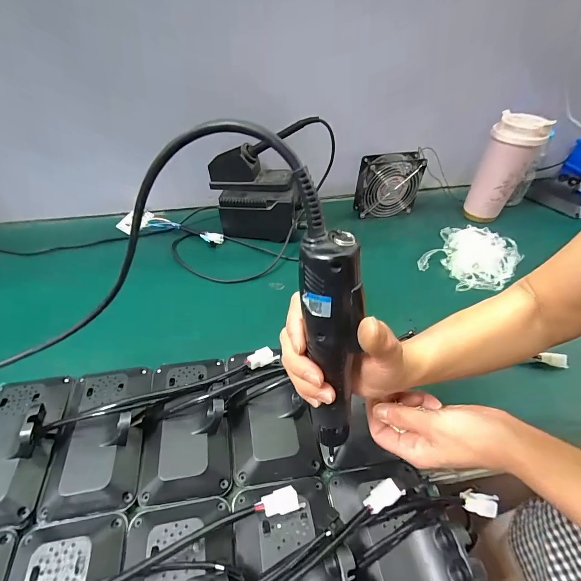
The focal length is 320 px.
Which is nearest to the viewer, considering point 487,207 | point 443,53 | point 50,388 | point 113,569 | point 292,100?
point 113,569

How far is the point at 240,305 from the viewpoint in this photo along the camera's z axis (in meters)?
0.537

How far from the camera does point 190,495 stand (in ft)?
1.009

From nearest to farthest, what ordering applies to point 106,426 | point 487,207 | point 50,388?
1. point 106,426
2. point 50,388
3. point 487,207

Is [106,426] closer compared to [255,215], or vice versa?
[106,426]

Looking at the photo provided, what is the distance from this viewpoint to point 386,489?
0.286 metres

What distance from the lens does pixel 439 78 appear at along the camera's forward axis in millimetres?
620

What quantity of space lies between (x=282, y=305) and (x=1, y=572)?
42.1 centimetres

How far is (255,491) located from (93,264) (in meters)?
0.468

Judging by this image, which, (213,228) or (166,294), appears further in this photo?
(213,228)

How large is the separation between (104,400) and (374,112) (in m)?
0.653

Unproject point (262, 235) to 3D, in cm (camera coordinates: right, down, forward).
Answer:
(-5.8, -10.7, 63.4)

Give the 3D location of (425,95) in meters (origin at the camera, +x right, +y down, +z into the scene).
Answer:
(0.255, -0.374, 0.639)

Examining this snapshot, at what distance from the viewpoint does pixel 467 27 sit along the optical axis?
0.552 m

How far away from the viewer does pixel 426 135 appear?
0.724 metres

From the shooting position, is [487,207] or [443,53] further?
[487,207]

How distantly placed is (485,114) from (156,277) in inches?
29.52

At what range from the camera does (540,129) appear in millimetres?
563

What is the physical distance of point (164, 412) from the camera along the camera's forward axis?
0.345 meters

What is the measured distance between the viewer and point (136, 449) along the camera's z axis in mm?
330

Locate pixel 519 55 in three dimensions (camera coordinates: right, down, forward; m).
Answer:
(0.418, -0.433, 0.627)

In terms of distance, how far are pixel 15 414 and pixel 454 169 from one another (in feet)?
3.072

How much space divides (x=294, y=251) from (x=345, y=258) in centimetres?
45.1
